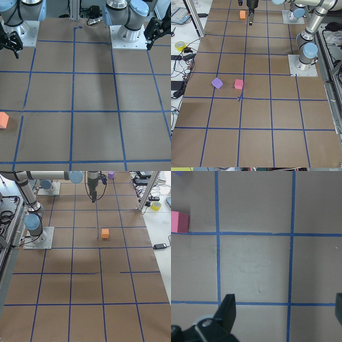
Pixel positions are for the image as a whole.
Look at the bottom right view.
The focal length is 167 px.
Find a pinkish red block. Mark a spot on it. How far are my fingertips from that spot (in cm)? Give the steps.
Where the fingertips would meet: pixel (285, 296), depth ≈ 15.9 cm
Pinkish red block: pixel (172, 220), depth ≈ 47.2 cm
Forward = object depth - fingertip depth = 47.2 - 15.9 = 31.3 cm
Right of the fingertips ≈ -29.7 cm
Down from the fingertips ≈ -13.8 cm
Straight-line distance = sqrt(forward^2 + right^2 + down^2) = sqrt(31.3^2 + (-29.7)^2 + (-13.8)^2) = 45.3 cm
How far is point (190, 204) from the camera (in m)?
0.524
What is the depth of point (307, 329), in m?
0.587
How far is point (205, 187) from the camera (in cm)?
51.7
